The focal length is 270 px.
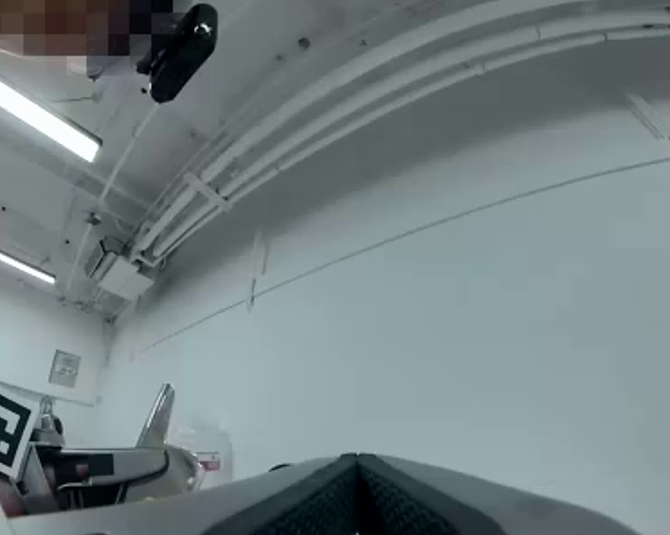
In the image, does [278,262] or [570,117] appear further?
[278,262]

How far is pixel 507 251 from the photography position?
92.6 cm

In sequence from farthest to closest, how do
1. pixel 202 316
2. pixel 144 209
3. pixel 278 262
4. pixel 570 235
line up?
1. pixel 144 209
2. pixel 202 316
3. pixel 278 262
4. pixel 570 235

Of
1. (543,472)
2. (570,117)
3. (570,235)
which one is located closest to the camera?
(543,472)

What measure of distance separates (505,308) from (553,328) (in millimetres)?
177

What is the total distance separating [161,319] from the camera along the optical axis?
2.69 meters

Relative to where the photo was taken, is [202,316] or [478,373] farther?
[202,316]

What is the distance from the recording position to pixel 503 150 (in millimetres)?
1175

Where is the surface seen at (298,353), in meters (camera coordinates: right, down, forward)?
(-0.187, 0.418, 1.280)

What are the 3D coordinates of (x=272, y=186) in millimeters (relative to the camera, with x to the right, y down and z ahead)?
(-537, -711, 2384)

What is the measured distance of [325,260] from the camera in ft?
4.90

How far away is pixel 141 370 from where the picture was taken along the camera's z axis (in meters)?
2.55

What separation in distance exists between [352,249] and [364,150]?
0.82m

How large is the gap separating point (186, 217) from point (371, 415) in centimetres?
203.2

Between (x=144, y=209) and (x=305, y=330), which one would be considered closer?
(x=305, y=330)

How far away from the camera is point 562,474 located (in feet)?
1.52

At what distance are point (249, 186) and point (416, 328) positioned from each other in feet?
4.60

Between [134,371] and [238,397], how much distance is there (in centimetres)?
229.9

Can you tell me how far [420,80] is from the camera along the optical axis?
1219 mm

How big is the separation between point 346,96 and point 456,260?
1049 mm

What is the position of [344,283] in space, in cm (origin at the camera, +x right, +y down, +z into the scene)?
(4.7, 7.7, 131.9)

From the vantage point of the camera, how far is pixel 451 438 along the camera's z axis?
2.320 ft

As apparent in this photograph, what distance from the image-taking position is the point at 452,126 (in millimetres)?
1454
